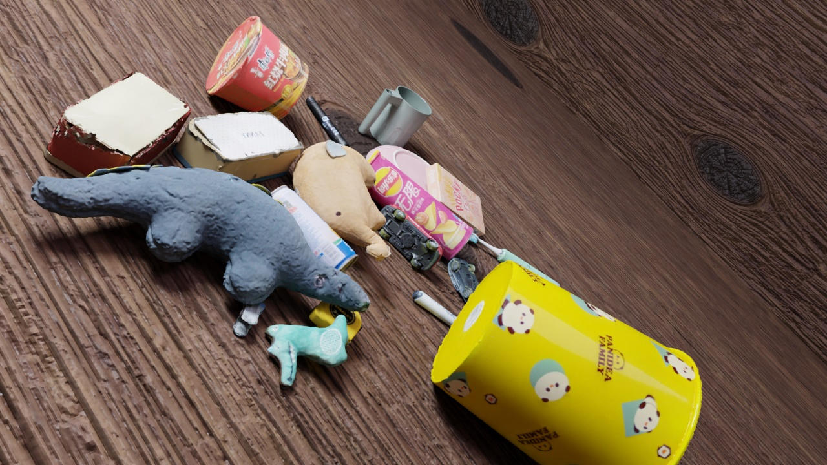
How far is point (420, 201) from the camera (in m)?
0.952
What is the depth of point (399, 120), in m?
1.121
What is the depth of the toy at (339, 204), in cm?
84.6
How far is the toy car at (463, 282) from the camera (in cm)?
95.7
